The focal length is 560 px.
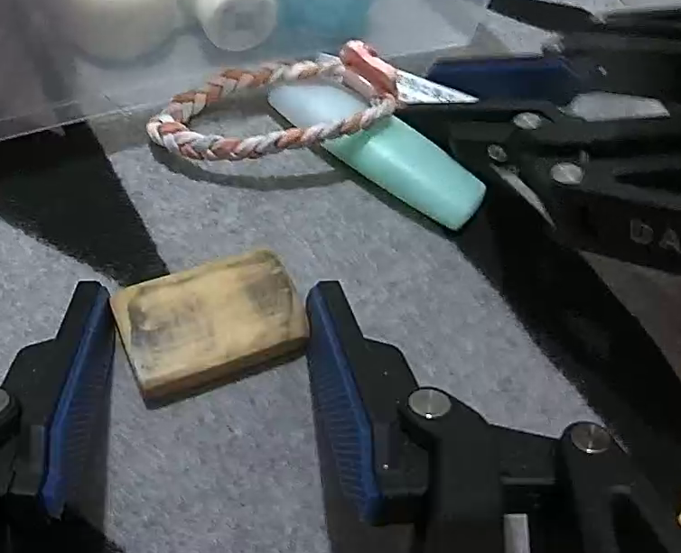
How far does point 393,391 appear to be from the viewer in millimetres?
89

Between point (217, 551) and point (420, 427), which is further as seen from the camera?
point (217, 551)

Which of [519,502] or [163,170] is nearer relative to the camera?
[519,502]

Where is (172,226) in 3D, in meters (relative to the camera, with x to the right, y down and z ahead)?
(-0.043, -0.012, 0.137)

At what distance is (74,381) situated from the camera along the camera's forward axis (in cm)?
8.2

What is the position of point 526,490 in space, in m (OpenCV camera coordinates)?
(0.029, 0.033, 0.077)

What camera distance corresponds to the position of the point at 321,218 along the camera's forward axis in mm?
151

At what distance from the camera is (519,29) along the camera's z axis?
9.42 inches

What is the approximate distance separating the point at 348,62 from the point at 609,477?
0.445 ft

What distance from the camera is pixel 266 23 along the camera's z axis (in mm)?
151

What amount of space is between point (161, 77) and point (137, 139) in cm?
2.0

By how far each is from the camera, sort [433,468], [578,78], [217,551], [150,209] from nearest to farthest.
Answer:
[433,468] < [217,551] < [150,209] < [578,78]

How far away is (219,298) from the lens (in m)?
0.115

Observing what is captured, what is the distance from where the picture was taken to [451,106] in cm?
15.5

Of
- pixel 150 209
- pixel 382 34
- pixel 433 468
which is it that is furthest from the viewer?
pixel 382 34

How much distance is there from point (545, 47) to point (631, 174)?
0.078 m

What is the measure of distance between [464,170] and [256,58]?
73 mm

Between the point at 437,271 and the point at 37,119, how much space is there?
120 millimetres

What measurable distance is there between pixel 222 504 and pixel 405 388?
0.047 meters

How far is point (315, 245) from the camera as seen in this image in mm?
146

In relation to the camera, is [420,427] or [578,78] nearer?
[420,427]

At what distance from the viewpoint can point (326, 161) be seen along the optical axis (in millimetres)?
162

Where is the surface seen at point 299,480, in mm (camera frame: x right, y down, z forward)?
(-7, 44, 113)
